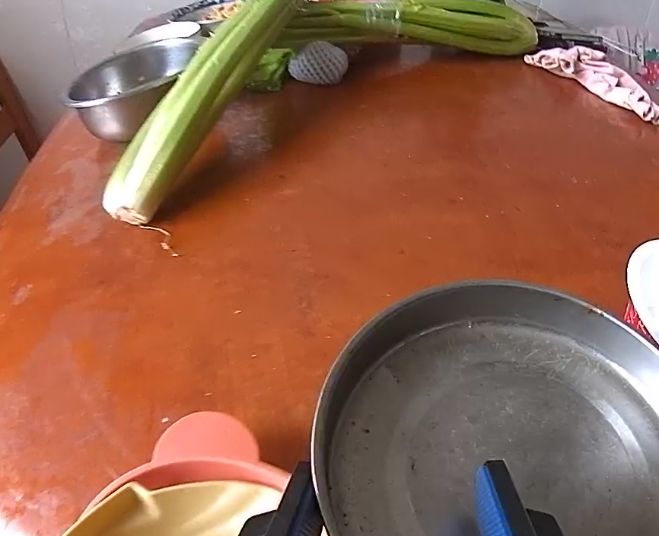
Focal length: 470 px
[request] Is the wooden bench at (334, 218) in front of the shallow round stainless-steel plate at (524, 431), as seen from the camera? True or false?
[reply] false
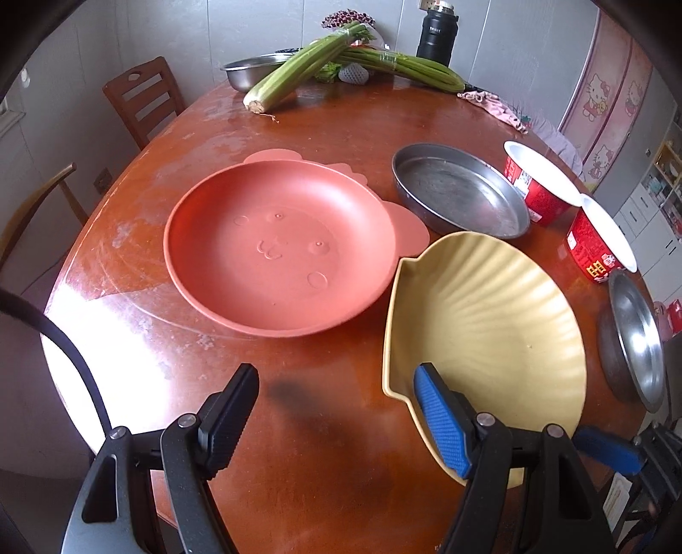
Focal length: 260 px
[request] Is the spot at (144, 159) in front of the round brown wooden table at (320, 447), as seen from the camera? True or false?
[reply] false
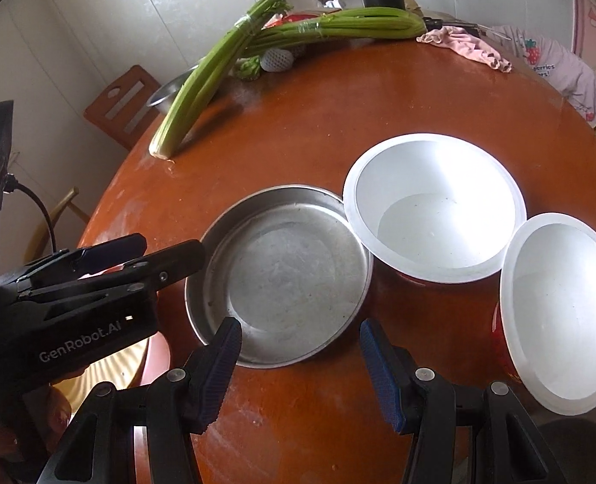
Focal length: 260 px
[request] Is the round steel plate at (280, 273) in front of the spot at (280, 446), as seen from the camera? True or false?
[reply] false
